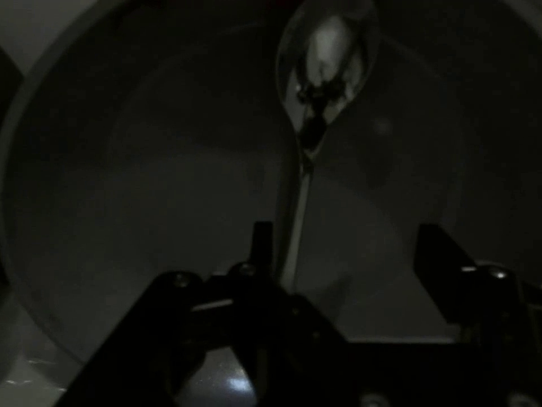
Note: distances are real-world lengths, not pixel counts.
What is the distance between the point at x=141, y=35 and the point at x=514, y=241, measured point to point?
17.1 cm
Next: the point at x=219, y=33 or the point at x=514, y=241, which is closer to the camera?
The point at x=219, y=33
So how far away from us is the point at x=397, y=92 in this picture?
16.9 cm
Tell me how far it is between the point at x=219, y=33 and the point at x=336, y=50.
4.4 cm
Which sits closer to the camera, the point at x=251, y=169 or the point at x=26, y=224, in this frame?
The point at x=26, y=224
Tell me the distance from the viewpoint to the point at x=141, y=35.
13.2 cm
How far would I have to move to get from the point at x=26, y=224 to the point at x=397, y=92 in a straight line?
14.8 cm
How far back from the lens is the point at x=336, y=50?
14.2 cm
